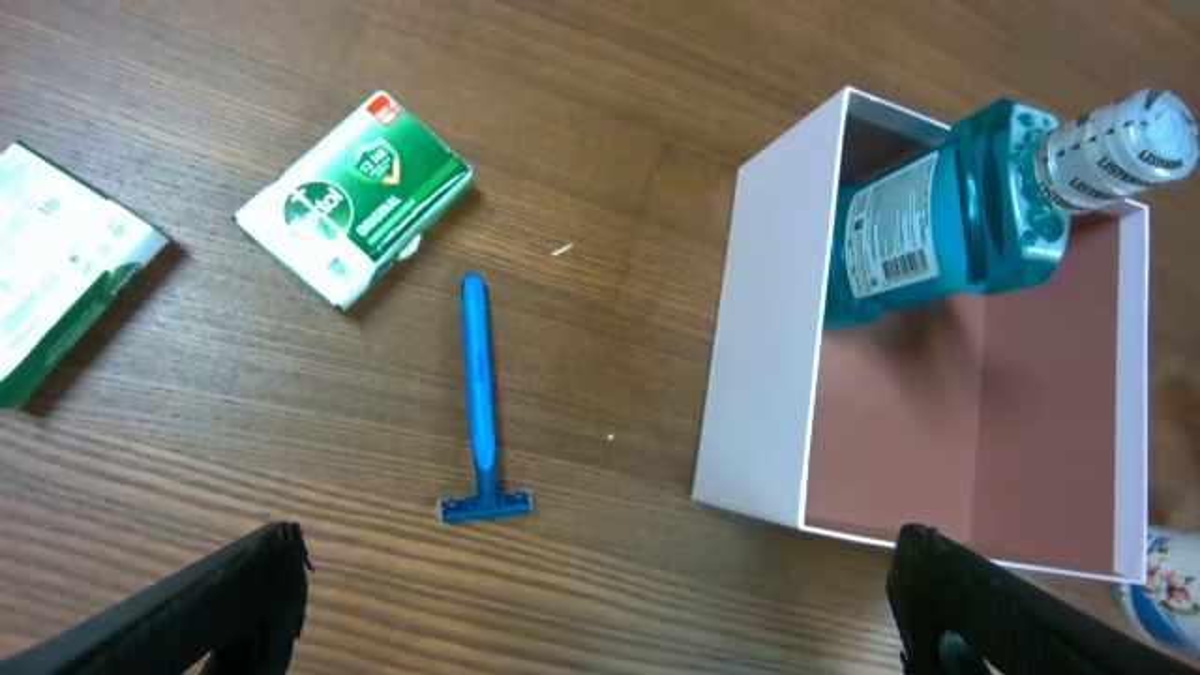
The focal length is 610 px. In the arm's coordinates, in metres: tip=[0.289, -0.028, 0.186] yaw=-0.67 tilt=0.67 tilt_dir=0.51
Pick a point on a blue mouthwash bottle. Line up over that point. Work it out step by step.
Blue mouthwash bottle: pixel (938, 214)
Going straight down, the gripper lands at: (476, 477)
Gap right in the image ≈ 0.183 m
Gap up in the image ≈ 0.114 m
Image right, in the arm's axes = (cos(yaw), sin(yaw)) = (cos(-0.67), sin(-0.67)) = (0.784, -0.621)
Image up, in the arm's axes = (-sin(yaw), cos(yaw)) = (0.621, 0.784)
Move = gap right × image right + gap up × image up = 0.183 × (0.784, -0.621) + 0.114 × (0.621, 0.784) = (0.214, -0.024) m
New position = tip + move = (0.289, -0.028) + (0.214, -0.024) = (0.503, -0.052) m
Distance to move = √(0.214² + (-0.024)²) = 0.215 m
Lined up before moving (within 0.02 m)? 0.215 ≥ 0.02, so no
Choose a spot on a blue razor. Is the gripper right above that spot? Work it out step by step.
Blue razor: pixel (484, 405)
Going straight down, the gripper lands at: (476, 477)
Gap right in the image ≈ 0.002 m
Gap up in the image ≈ 0.032 m
Image right, in the arm's axes = (cos(yaw), sin(yaw)) = (cos(-0.67), sin(-0.67)) = (0.784, -0.621)
Image up, in the arm's axes = (-sin(yaw), cos(yaw)) = (0.621, 0.784)
Move = gap right × image right + gap up × image up = 0.002 × (0.784, -0.621) + 0.032 × (0.621, 0.784) = (0.021, 0.024) m
New position = tip + move = (0.289, -0.028) + (0.021, 0.024) = (0.310, -0.004) m
Distance to move = √(0.021² + 0.024²) = 0.032 m
Lined up (within 0.02 m)? 0.032 ≥ 0.02, so no
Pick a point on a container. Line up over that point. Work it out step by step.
Container: pixel (752, 357)
Going straight down, the gripper lands at: (476, 477)
Gap right in the image ≈ 0.122 m
Gap up in the image ≈ 0.056 m
Image right, in the arm's axes = (cos(yaw), sin(yaw)) = (cos(-0.67), sin(-0.67)) = (0.784, -0.621)
Image up, in the arm's axes = (-sin(yaw), cos(yaw)) = (0.621, 0.784)
Move = gap right × image right + gap up × image up = 0.122 × (0.784, -0.621) + 0.056 × (0.621, 0.784) = (0.130, -0.032) m
New position = tip + move = (0.289, -0.028) + (0.130, -0.032) = (0.419, -0.060) m
Distance to move = √(0.130² + (-0.032)²) = 0.134 m
Lined up before moving (within 0.02 m)? 0.134 ≥ 0.02, so no
